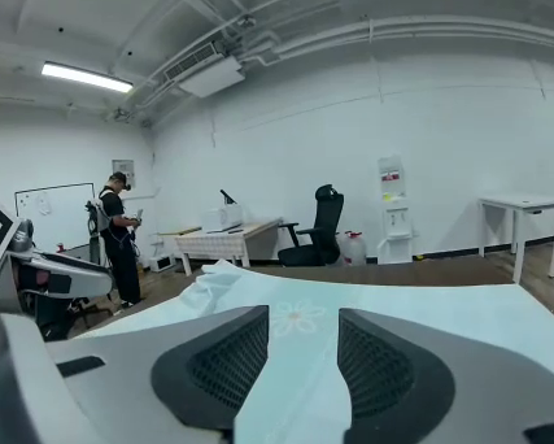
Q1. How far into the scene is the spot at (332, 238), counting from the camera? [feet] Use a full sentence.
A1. From where the picture was taken, the spot at (332, 238) is about 5.9 ft away.

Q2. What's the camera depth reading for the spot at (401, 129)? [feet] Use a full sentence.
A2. As far as I can tell, the spot at (401, 129) is 6.2 ft from the camera.

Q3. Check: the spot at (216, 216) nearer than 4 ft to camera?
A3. Nope

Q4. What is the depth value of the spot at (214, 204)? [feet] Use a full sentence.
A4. As far as I can tell, the spot at (214, 204) is 10.7 ft from the camera.

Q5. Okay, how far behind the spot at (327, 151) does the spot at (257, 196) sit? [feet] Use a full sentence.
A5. The depth offset of the spot at (257, 196) relative to the spot at (327, 151) is 1.7 ft.

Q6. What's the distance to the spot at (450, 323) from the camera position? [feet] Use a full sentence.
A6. The depth at the spot at (450, 323) is 0.9 ft.

